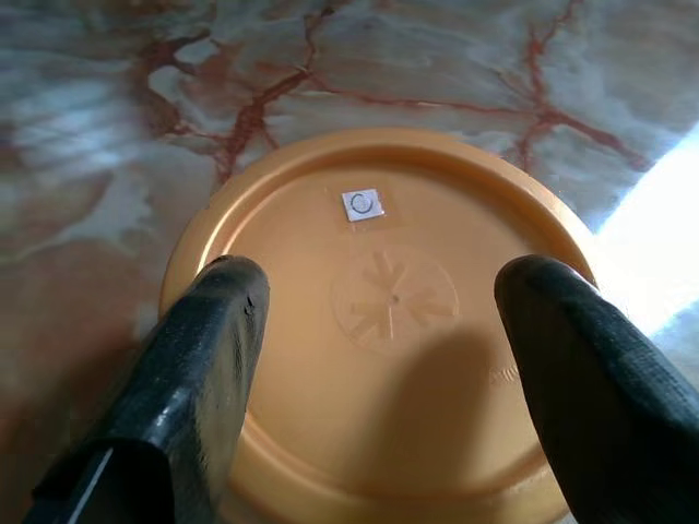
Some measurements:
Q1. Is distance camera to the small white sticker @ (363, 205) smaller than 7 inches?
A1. yes

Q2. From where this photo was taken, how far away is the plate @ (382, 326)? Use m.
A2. The depth is 0.119 meters.

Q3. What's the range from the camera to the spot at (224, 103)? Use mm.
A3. 248 millimeters from the camera.

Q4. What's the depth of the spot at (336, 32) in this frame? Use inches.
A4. About 11.9 inches from the camera.

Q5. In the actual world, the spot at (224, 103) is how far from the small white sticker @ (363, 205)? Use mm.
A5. 149 millimeters or so.

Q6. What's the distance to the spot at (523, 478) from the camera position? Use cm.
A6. The spot at (523, 478) sits about 9.3 centimeters away.

